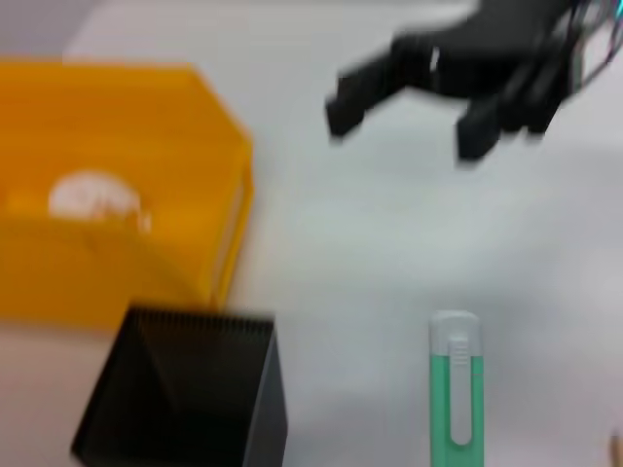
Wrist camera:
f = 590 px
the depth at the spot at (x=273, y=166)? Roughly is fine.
approximately 49 centimeters
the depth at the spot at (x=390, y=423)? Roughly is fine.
approximately 34 centimeters
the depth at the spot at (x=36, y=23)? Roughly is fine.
approximately 64 centimeters
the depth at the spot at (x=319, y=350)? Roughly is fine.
approximately 37 centimeters
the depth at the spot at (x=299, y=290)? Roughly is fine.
approximately 41 centimeters
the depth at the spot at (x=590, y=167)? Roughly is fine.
approximately 47 centimeters
